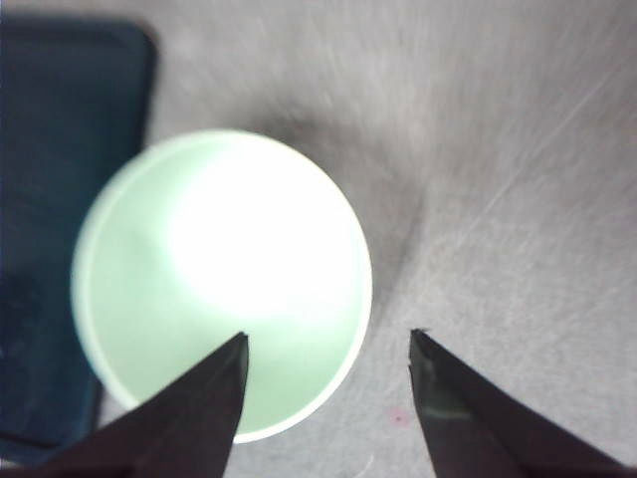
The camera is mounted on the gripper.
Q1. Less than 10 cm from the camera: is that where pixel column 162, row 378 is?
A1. nope

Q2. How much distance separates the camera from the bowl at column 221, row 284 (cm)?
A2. 25.7 cm

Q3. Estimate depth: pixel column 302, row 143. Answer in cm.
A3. 25.1 cm

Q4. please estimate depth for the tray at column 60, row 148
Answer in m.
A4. 0.270 m

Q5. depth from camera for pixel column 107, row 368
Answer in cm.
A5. 21.3 cm

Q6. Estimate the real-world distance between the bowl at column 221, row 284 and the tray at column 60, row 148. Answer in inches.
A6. 5.0 in

